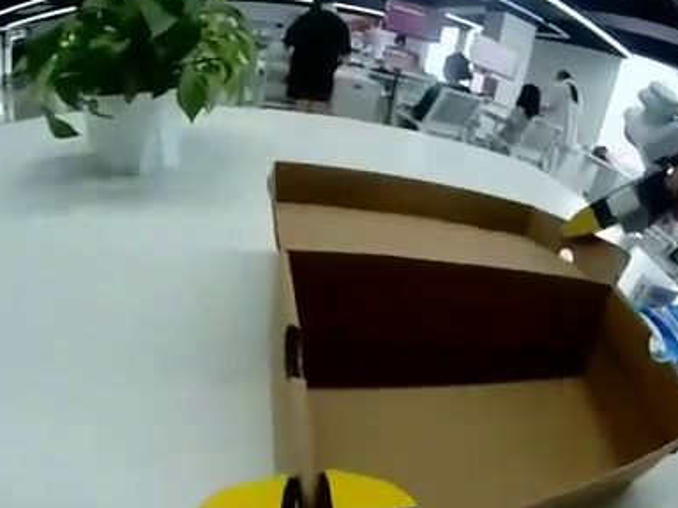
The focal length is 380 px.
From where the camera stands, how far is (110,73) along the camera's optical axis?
36.1 cm

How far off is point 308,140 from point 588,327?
64.8 centimetres

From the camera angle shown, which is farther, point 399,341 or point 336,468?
point 399,341

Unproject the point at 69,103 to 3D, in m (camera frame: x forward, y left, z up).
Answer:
(0.409, 0.380, 0.240)

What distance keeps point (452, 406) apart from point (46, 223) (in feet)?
1.539

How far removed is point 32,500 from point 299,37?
292.2 centimetres

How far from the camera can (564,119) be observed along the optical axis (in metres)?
2.920

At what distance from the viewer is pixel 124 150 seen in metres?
0.469

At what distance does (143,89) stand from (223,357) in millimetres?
378

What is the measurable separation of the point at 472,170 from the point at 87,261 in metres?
0.827

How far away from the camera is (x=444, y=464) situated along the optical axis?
189 mm

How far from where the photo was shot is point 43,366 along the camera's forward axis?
19.4 centimetres

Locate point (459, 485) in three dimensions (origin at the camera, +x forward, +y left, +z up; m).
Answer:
(0.177, -0.074, -0.131)

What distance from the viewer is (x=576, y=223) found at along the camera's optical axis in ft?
1.049

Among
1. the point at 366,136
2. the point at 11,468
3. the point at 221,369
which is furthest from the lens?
the point at 366,136

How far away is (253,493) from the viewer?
83 millimetres

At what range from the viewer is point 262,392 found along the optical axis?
0.226m

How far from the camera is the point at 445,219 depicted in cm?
38.2

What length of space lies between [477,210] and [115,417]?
15.01 inches

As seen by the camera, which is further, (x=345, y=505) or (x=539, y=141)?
(x=539, y=141)

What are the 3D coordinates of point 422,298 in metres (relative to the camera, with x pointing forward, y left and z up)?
(0.232, -0.054, -0.028)

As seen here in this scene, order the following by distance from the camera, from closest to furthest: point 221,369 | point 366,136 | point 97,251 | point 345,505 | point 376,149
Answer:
point 345,505
point 221,369
point 97,251
point 376,149
point 366,136

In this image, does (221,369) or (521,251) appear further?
(521,251)
